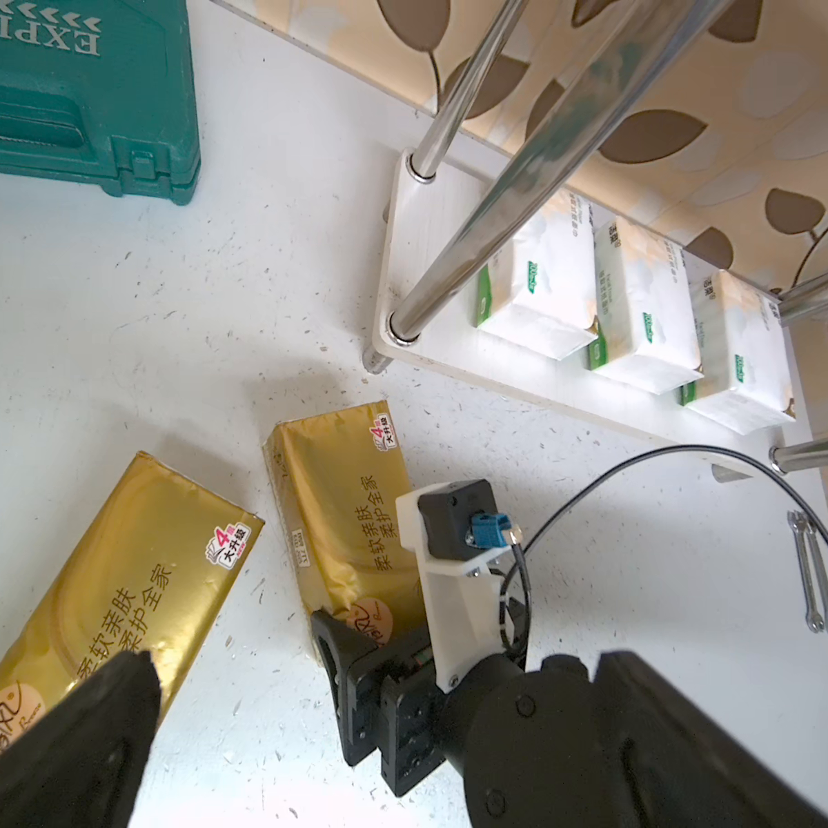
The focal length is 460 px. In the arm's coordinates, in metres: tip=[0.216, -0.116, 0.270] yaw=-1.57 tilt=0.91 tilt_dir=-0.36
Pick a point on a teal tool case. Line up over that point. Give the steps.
Teal tool case: pixel (50, 90)
Going straight down, the gripper lands at: (221, 622)
Offset right in the picture ≈ -0.159 m
Offset up in the picture ≈ 0.324 m
Picture right, in the arm's axes = (cos(yaw), sin(yaw)) = (cos(-1.57), sin(-1.57)) = (0.001, -1.000)
Picture up, in the arm's axes = (-sin(yaw), cos(yaw)) = (1.000, 0.001)
Move = offset right × picture right + offset up × picture up = -0.159 × (0.001, -1.000) + 0.324 × (1.000, 0.001) = (0.324, 0.159) m
New position = tip + move = (0.216, -0.116) + (0.324, 0.159) = (0.540, 0.043) m
Distance to move = √(0.324² + 0.159²) = 0.361 m
Already lined up (within 0.02 m)? 0.361 ≥ 0.02, so no
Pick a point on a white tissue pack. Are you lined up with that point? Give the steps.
White tissue pack: pixel (643, 352)
Going straight down, the gripper lands at: (221, 622)
Offset right in the picture ≈ 0.303 m
Offset up in the picture ≈ 0.196 m
Picture right, in the arm's axes = (cos(yaw), sin(yaw)) = (cos(-1.57), sin(-1.57)) = (0.001, -1.000)
Picture up, in the arm's axes = (-sin(yaw), cos(yaw)) = (1.000, 0.001)
Move = offset right × picture right + offset up × picture up = 0.303 × (0.001, -1.000) + 0.196 × (1.000, 0.001) = (0.196, -0.303) m
New position = tip + move = (0.216, -0.116) + (0.196, -0.303) = (0.412, -0.419) m
Distance to move = √(0.196² + (-0.303)²) = 0.361 m
Lined up (within 0.02 m)? 0.361 ≥ 0.02, so no
